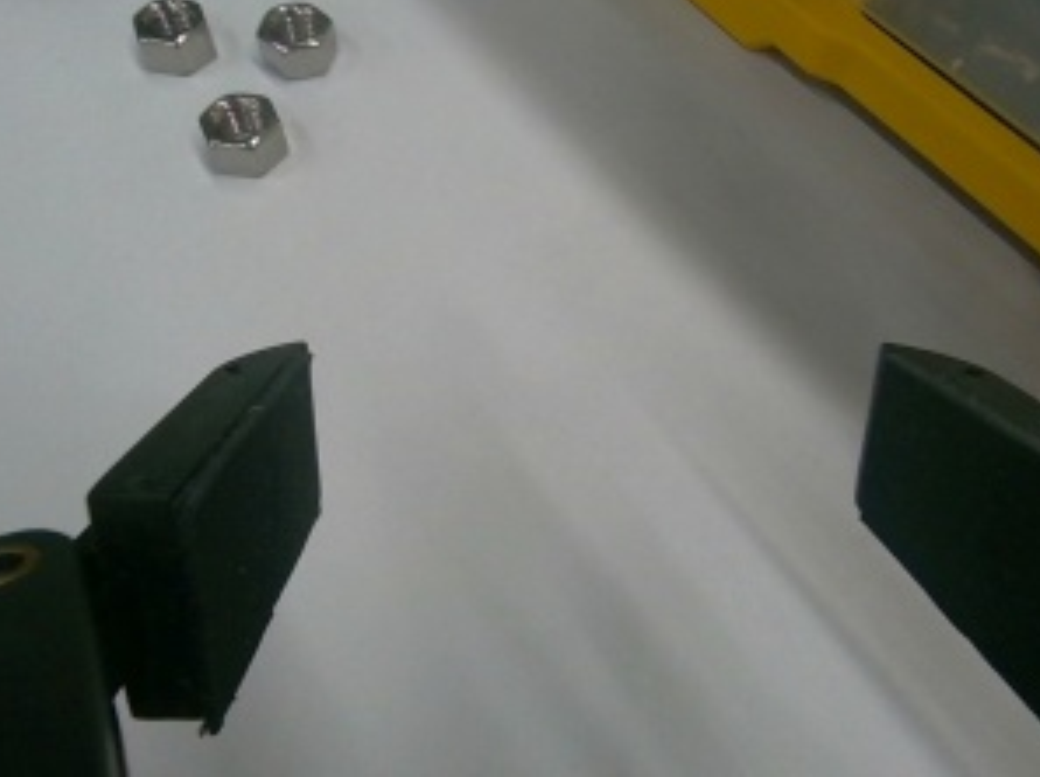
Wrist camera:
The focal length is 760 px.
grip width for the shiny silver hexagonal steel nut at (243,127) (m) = 0.020
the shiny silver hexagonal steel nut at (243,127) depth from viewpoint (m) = 0.214
